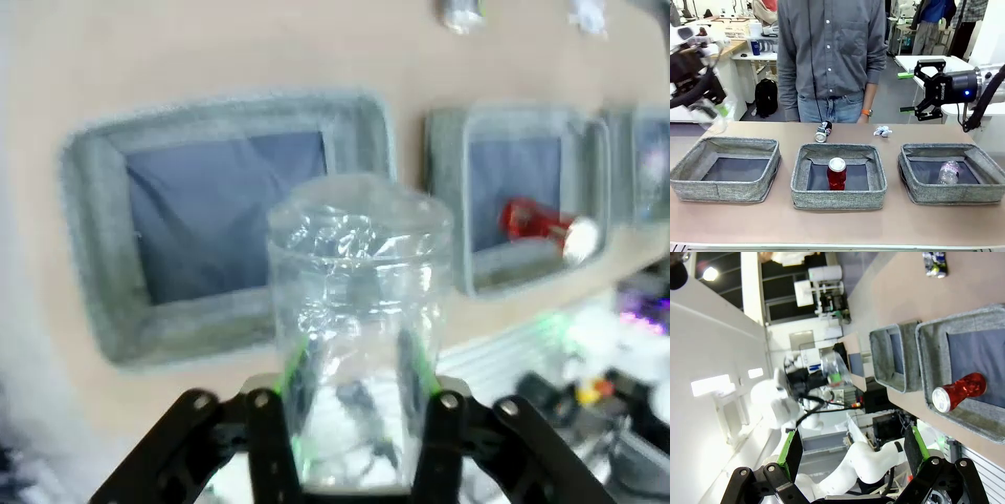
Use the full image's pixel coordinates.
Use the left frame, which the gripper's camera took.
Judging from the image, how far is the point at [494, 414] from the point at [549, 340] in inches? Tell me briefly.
About 32.9in, straight-line.

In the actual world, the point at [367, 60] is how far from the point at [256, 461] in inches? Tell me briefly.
I'd say 15.8in.

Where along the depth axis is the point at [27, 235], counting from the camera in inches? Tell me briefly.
12.1in from the camera.

